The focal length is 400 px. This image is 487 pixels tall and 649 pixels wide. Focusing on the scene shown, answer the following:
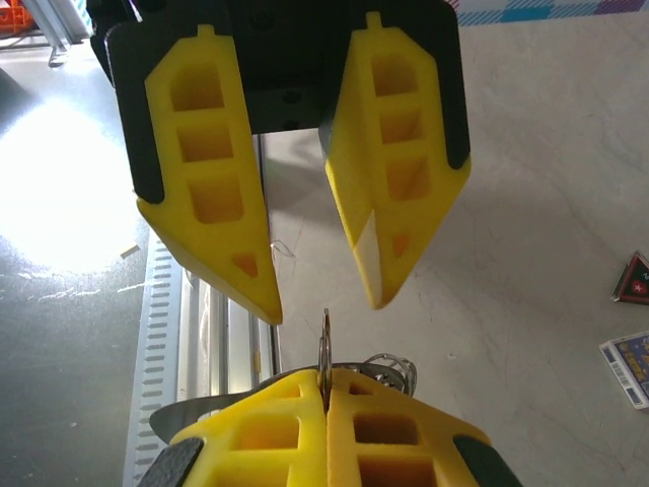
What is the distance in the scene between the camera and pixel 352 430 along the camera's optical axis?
0.216 ft

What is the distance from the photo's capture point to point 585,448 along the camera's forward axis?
0.339 meters

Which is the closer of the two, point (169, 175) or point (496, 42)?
point (169, 175)

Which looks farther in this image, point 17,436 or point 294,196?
point 294,196

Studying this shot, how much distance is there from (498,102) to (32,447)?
2.152 feet

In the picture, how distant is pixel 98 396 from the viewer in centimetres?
36.4

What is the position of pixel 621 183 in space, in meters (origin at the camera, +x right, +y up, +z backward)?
(0.367, 0.075, -0.480)

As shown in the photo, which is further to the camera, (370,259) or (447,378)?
(447,378)

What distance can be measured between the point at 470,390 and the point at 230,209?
1.138 ft

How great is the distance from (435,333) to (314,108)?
1.010 feet

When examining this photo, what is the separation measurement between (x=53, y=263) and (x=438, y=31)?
0.469 meters

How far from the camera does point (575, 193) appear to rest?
0.474m

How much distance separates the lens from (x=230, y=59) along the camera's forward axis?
8.7cm

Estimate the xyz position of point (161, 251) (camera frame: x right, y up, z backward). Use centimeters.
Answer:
(-17.4, -0.7, -43.8)

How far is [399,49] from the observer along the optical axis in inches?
3.71

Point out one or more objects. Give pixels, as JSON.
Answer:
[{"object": "keyring", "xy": [325, 340]}]

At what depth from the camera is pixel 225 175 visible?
0.279 ft

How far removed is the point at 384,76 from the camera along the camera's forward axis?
0.098 m
